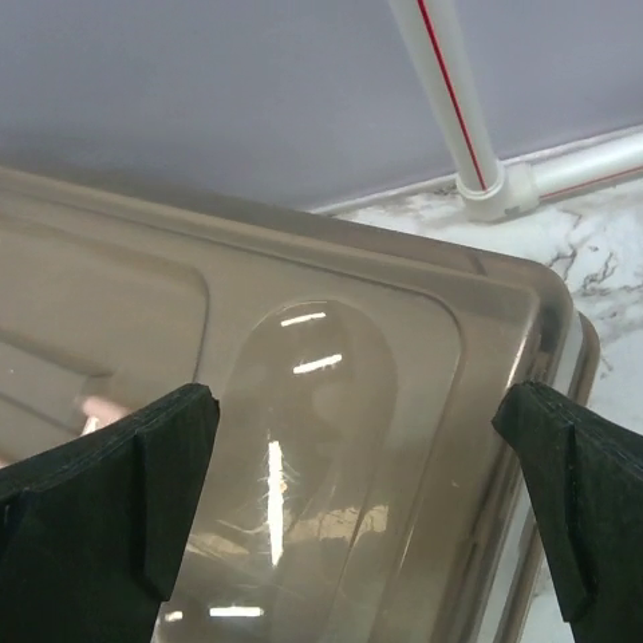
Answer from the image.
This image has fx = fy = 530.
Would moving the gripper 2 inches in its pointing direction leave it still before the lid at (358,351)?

No

